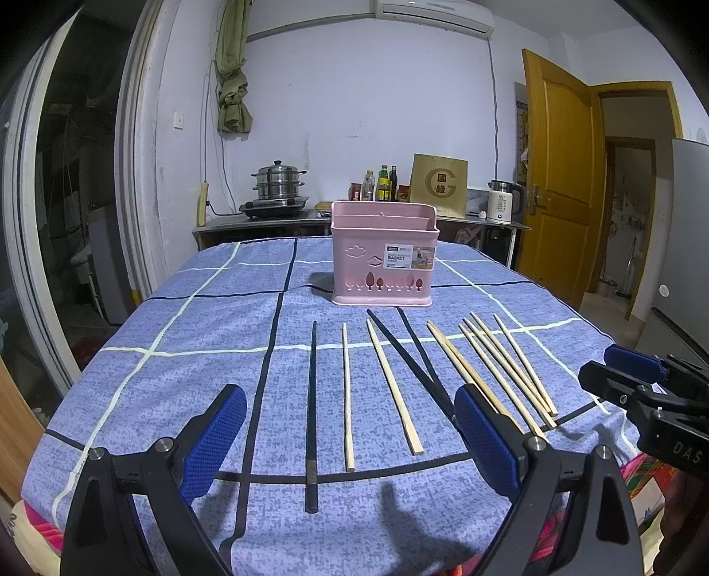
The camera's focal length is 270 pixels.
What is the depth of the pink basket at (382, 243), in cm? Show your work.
Physical span ~ 13.7 cm
Edges: (333, 252), (434, 254)
Span in pixels = sqrt((434 - 333)**2 + (254 - 252)**2) = 101 px
Depth = focal length * physical span / span in pixels = 270 * 13.7 / 101 = 36.6 cm
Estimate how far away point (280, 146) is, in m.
1.481
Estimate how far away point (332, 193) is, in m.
1.630
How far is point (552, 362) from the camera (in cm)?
25.5
